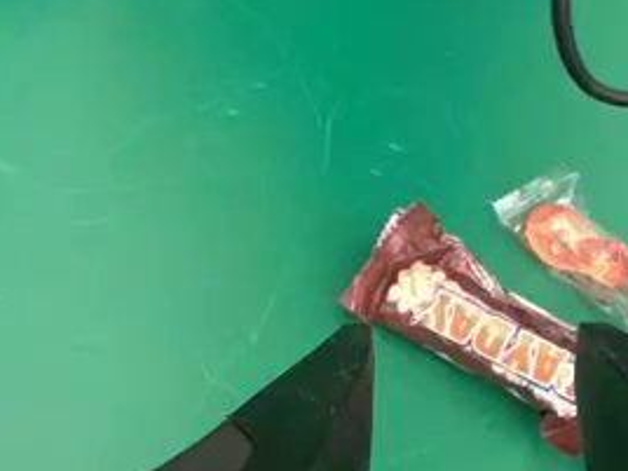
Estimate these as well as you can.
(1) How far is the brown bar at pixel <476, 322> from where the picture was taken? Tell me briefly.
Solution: I'd estimate 9.4 inches.
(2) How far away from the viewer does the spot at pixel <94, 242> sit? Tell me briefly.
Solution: Roughly 10.0 inches from the viewpoint.
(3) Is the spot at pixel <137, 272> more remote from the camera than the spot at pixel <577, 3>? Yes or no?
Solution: No
